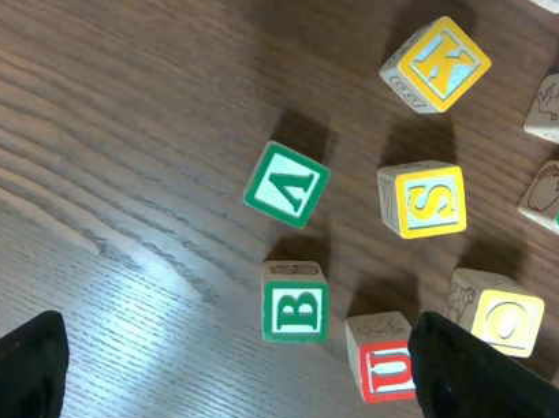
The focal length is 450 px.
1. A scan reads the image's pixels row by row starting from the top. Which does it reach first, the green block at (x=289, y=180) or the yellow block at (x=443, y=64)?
the yellow block
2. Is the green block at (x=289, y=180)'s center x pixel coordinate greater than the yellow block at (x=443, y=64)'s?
no
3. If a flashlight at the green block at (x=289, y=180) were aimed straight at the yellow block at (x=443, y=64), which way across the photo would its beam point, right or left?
right
